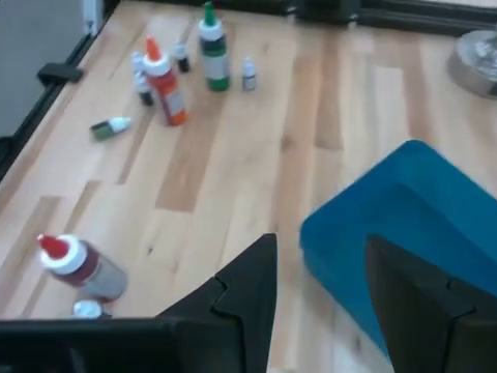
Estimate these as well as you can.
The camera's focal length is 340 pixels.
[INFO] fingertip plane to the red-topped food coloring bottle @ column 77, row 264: 12.6 centimetres
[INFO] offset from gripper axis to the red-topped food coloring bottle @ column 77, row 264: 17.5 centimetres left and 9.1 centimetres down
